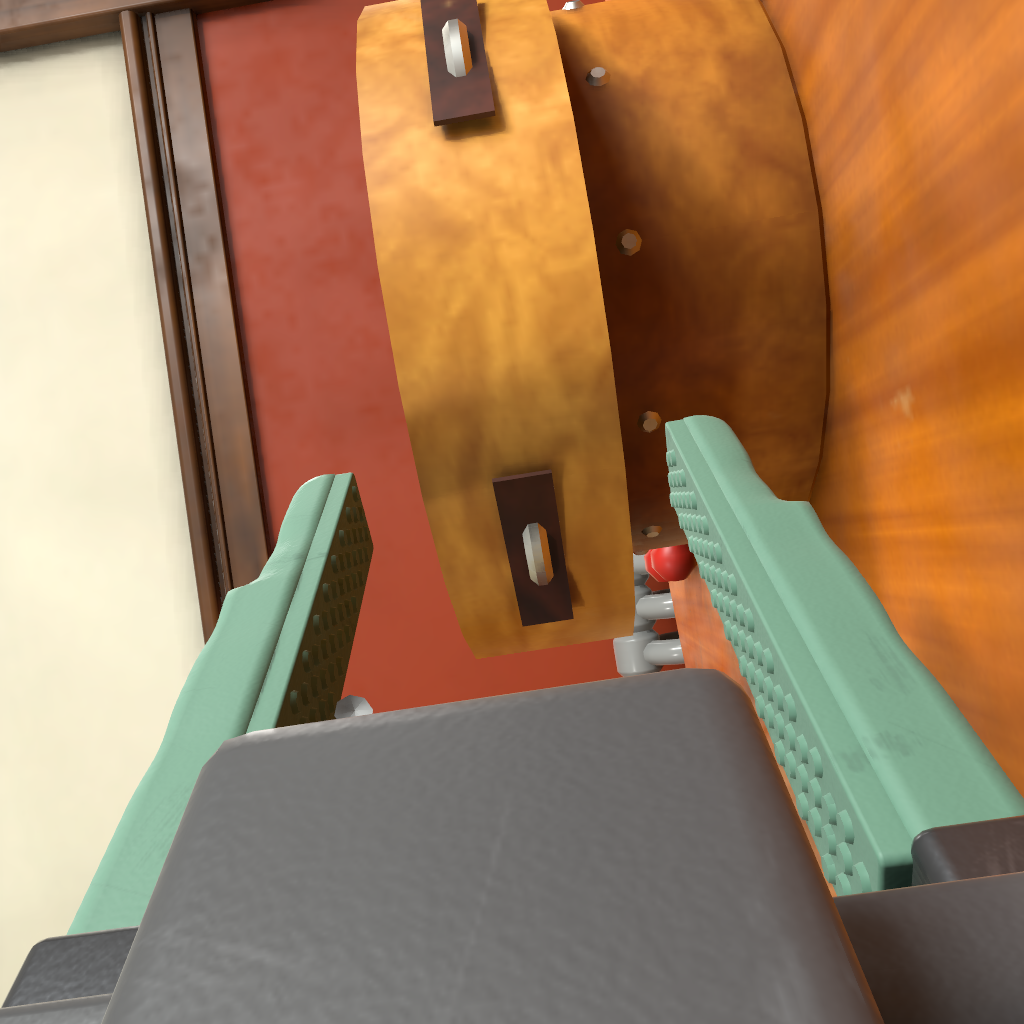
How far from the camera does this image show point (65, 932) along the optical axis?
1.042 meters

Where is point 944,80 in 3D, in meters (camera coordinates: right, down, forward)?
(0.069, -0.069, 0.142)

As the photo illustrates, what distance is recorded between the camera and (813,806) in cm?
9.5

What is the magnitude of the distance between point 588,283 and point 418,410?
1.63 inches

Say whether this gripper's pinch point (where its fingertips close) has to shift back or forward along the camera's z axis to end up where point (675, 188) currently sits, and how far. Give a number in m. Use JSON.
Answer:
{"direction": "forward", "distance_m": 0.037}

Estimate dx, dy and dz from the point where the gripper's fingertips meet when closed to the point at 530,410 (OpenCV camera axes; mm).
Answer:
(3, -15, 9)

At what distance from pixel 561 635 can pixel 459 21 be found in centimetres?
14.1

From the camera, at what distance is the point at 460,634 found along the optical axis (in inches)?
40.40

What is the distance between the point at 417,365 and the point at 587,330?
0.034 metres

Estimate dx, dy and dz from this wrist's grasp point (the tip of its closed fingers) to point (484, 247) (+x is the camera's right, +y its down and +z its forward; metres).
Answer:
(-0.006, -0.046, 0.003)

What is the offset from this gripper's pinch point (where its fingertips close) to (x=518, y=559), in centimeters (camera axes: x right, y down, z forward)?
(0.1, 1.5, 2.5)

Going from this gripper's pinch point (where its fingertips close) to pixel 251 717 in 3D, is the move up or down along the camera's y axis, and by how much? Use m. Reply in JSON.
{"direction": "down", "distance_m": 0.029}

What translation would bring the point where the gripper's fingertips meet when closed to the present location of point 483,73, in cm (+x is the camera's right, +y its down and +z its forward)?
(-0.6, -8.3, 1.0)

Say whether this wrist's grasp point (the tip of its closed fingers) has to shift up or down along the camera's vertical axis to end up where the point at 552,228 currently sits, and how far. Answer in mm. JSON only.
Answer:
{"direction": "up", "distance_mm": 50}

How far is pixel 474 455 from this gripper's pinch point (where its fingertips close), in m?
0.016

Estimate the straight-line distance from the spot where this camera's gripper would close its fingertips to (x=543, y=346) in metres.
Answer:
0.028

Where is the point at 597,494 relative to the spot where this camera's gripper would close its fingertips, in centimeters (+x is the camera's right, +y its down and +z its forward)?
(1.7, 0.1, 1.8)

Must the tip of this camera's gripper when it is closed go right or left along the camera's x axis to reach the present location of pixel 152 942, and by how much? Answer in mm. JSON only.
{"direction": "left", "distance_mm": 16}

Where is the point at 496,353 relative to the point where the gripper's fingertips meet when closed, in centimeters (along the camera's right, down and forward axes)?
(-0.4, -2.6, 0.6)

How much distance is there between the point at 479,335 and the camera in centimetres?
17.4
